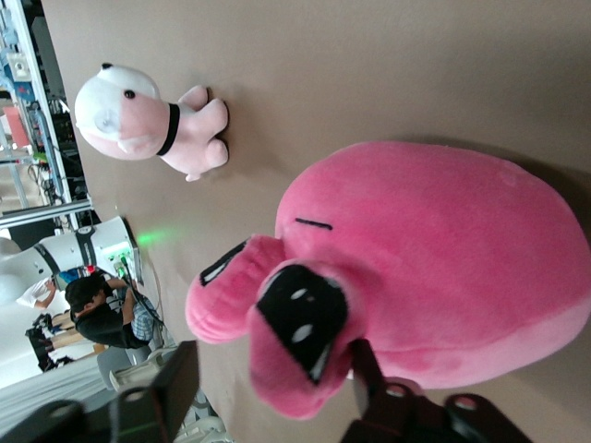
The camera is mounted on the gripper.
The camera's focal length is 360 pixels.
pink toy in frame - Yes.
the point at (246, 250)-the point at (209, 156) closer to camera - The point at (246, 250).
depth reading for the point at (400, 308) - 15.7 centimetres.
